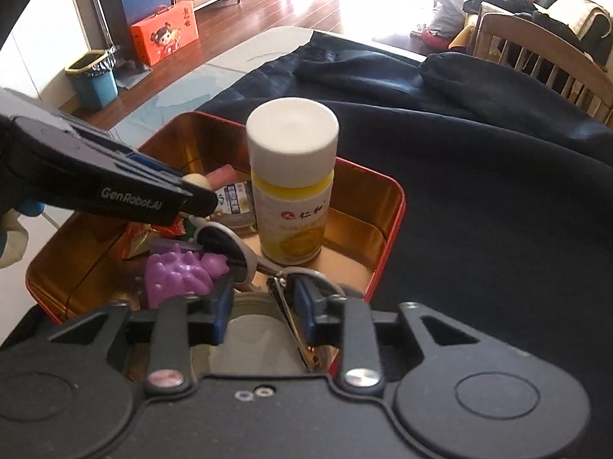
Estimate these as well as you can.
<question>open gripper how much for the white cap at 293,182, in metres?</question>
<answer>About 0.044 m across.</answer>
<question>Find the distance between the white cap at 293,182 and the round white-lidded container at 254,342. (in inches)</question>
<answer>Just about 3.5 in.</answer>
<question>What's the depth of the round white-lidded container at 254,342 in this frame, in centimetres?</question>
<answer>17.2 cm.</answer>
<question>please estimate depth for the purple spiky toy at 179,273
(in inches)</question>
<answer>The purple spiky toy at 179,273 sits about 6.9 in away.</answer>
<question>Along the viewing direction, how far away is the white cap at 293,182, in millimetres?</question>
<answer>I'd estimate 167 mm.</answer>
